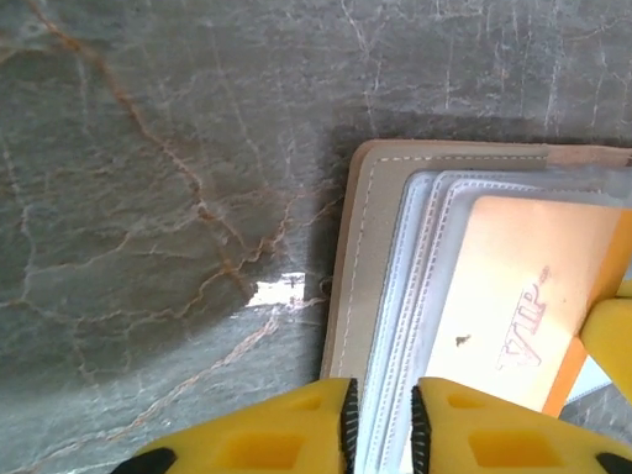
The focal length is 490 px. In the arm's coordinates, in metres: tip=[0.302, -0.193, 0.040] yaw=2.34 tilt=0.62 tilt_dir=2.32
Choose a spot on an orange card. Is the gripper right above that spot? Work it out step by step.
Orange card: at (520, 293)
Going straight down, the gripper lands at: (321, 331)
Error right in the image ≈ 0.050 m
Error up in the image ≈ -0.001 m
Image right, in the arm's axes = (cos(yaw), sin(yaw)) = (cos(2.34), sin(2.34)) = (-0.696, 0.718)
Image up, in the arm's axes = (-sin(yaw), cos(yaw)) = (-0.718, -0.696)
Move = error right × image right + error up × image up = 0.050 × (-0.696, 0.718) + (-0.001) × (-0.718, -0.696) = (-0.034, 0.037) m
Target = tip + move = (0.302, -0.193) + (-0.034, 0.037) = (0.268, -0.156) m
Distance to move = √((-0.034)² + 0.037²) = 0.050 m
Lined up (within 0.02 m)? 0.050 ≥ 0.02, so no
